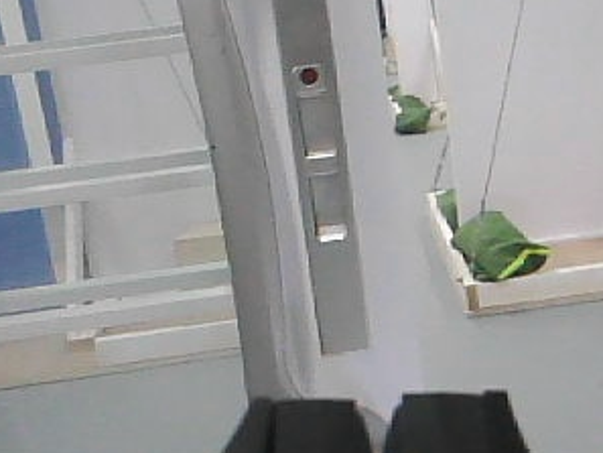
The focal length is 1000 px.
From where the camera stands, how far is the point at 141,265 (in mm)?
513

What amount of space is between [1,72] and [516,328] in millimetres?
2336

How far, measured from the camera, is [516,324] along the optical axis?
273.5 cm

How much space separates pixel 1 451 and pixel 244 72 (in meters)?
0.26

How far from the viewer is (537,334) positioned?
2.64m

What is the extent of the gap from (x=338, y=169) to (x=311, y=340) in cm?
8.9

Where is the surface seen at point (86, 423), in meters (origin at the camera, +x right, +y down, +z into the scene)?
(-0.114, 0.105, 0.542)

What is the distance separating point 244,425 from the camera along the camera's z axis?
0.11m

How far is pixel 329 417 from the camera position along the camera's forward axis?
110 mm

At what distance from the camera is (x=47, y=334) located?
1.726 feet

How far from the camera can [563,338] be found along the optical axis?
2.58 m

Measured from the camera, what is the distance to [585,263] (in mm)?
3074

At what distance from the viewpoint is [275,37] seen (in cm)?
47.4

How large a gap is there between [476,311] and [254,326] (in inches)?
96.87

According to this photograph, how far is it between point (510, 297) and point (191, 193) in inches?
96.38

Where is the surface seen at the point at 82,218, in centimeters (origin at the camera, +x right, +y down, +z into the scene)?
(-11.0, -0.4, 51.0)

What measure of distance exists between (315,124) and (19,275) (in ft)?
0.57

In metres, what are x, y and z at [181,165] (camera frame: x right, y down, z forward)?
(-0.059, -0.030, 0.493)
